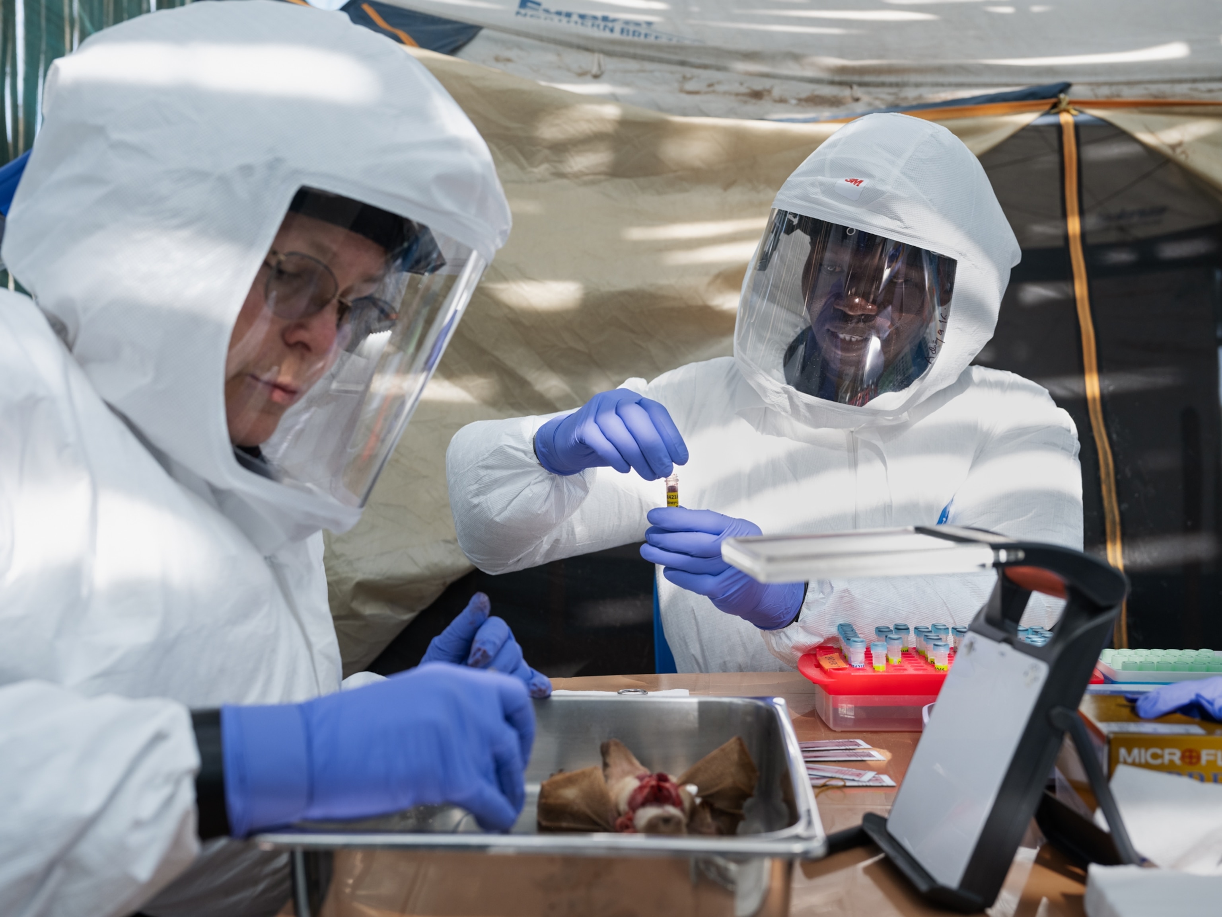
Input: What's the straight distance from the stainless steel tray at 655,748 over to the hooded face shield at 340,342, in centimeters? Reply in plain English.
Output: The straight-line distance between the stainless steel tray at 655,748 and the hooded face shield at 340,342 is 38.8 centimeters.
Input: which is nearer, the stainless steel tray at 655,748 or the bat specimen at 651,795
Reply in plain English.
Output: Of the stainless steel tray at 655,748 and the bat specimen at 651,795, nearest the camera position is the bat specimen.
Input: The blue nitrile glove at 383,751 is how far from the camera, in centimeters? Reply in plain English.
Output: The blue nitrile glove at 383,751 is at a depth of 64.1 centimeters.
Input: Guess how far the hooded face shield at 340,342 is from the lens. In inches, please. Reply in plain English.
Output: Relative to the camera, the hooded face shield at 340,342 sits at a depth of 32.9 inches.
